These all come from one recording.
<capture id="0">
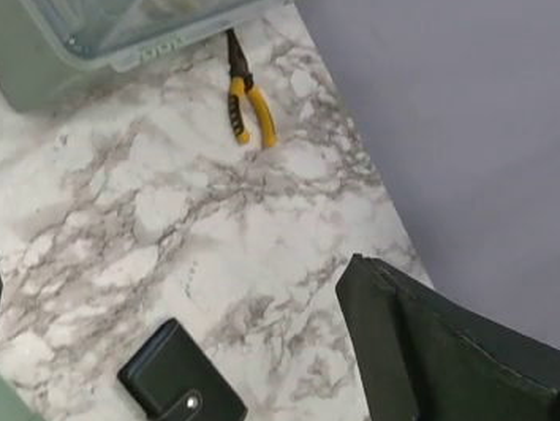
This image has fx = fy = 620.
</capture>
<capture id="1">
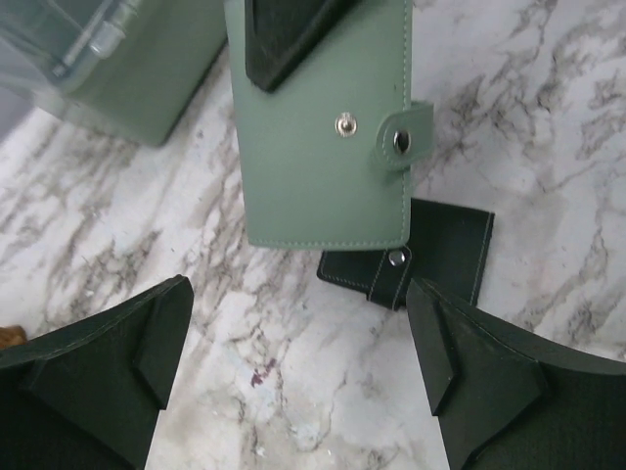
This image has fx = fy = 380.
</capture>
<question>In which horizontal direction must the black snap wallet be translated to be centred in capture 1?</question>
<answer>left</answer>
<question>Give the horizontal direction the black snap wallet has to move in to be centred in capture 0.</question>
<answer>right</answer>
